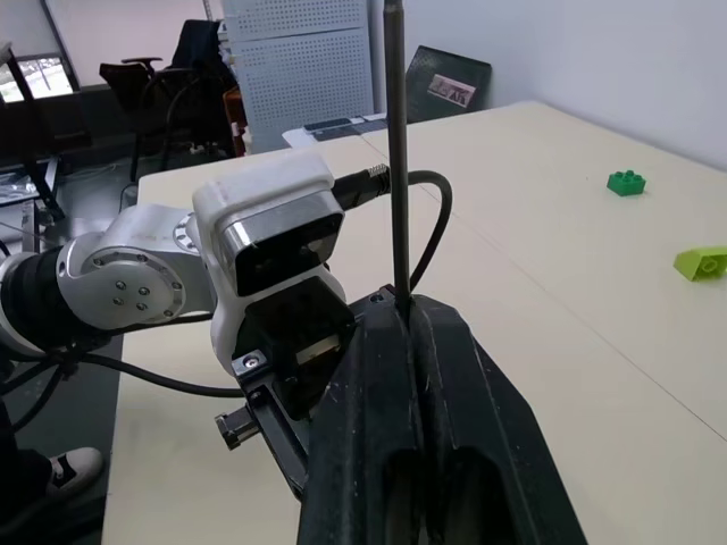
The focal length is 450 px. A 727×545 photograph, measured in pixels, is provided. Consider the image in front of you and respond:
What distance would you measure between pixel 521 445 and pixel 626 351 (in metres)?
0.354

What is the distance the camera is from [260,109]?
4.668 ft

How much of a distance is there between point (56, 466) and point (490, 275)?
1093mm

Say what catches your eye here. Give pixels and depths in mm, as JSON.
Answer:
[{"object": "thin upright rod", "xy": [398, 170], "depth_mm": 85}]

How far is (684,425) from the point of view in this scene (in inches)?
11.79

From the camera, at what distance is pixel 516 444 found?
0.198ft

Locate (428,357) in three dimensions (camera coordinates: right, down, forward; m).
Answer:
(0.012, 0.013, 0.073)

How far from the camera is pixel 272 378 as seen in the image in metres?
0.166

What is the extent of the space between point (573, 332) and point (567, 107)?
1.924 ft

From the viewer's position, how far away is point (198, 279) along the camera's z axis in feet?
0.763

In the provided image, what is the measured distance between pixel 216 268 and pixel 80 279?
109 millimetres

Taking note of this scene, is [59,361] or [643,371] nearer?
[59,361]

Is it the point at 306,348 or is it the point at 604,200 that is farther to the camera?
the point at 604,200

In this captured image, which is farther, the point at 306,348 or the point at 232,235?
the point at 306,348

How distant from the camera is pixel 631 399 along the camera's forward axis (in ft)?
1.047

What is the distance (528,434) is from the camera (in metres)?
0.062

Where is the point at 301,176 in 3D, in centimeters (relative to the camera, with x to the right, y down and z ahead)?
(-1.8, -3.2, 14.7)

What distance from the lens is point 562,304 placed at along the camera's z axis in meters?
0.403
